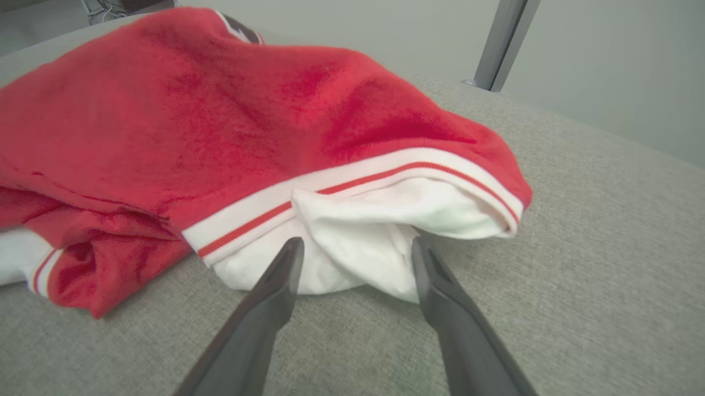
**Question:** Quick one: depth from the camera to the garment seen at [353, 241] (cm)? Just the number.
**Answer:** 10.5

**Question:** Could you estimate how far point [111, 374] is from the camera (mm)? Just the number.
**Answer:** 104

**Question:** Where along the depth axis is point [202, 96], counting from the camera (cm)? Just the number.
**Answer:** 10.3

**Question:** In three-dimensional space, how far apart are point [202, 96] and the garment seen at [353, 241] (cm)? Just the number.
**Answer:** 8.1

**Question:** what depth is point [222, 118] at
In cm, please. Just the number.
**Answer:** 10.6

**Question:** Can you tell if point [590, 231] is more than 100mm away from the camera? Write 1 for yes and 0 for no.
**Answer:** 1

